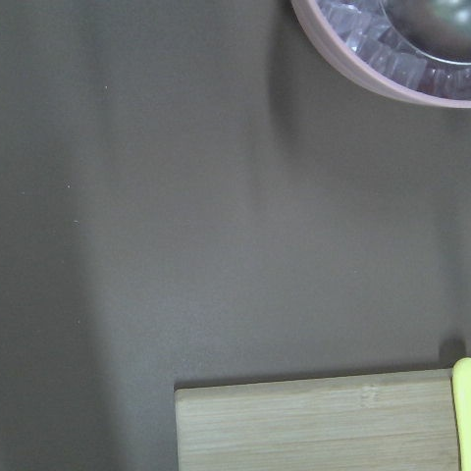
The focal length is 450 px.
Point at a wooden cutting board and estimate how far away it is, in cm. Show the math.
Location: (384, 422)
Edge pixels: (177, 420), (453, 420)
Size in the image = 453 - 177 = 276 px
Actual size ≈ 21.2 cm
Distance = focal length * actual size / size in the image = 450 * 21.2 / 276 = 34.6 cm
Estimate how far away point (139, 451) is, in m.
0.349
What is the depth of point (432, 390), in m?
0.344
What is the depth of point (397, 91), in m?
0.234
